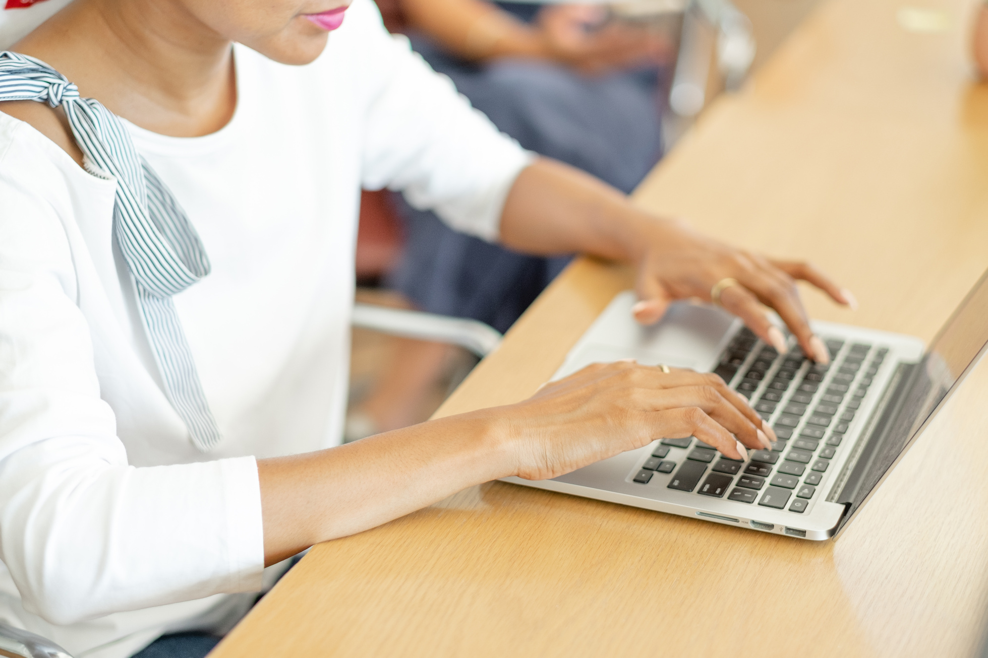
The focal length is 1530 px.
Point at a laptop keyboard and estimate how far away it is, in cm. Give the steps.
Location: (792, 416)
Endpoints: (679, 489), (886, 347)
Span in pixels = √((886 − 679)² + (489 − 347)²) = 251 px
Physical span ≈ 18.0 cm
Depth = focal length × physical span ÷ span in pixels = 1530 × 18.0 ÷ 251 = 109.7 cm
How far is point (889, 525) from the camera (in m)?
1.013
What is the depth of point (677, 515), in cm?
101.5
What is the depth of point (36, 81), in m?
1.059
